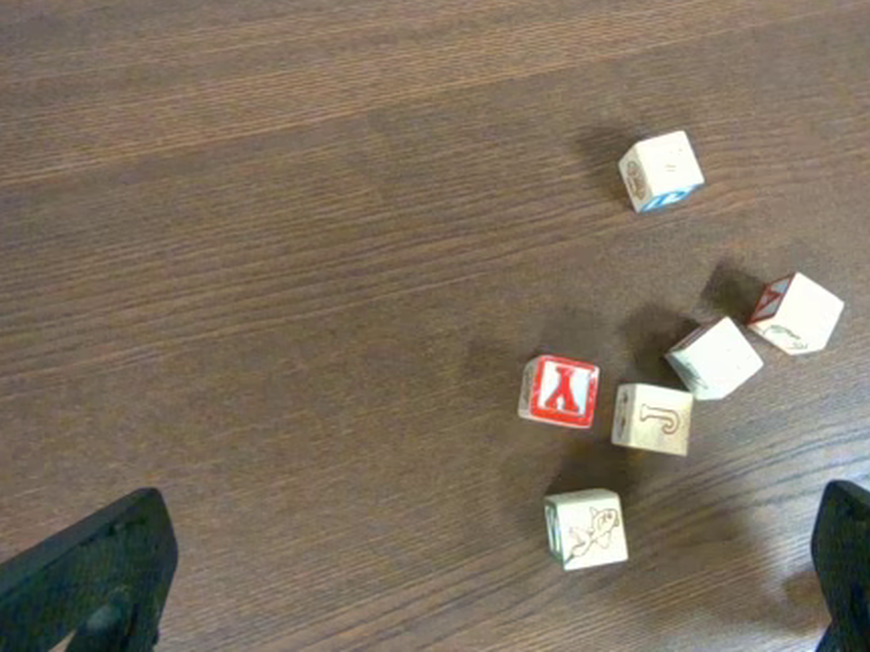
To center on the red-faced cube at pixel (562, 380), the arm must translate right.
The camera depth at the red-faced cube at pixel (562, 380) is 31 cm.
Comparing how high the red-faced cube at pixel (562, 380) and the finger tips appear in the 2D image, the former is higher.
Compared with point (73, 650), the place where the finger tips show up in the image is higher.
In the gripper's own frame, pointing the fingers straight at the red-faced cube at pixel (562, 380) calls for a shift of 3 cm to the right and 10 cm down.
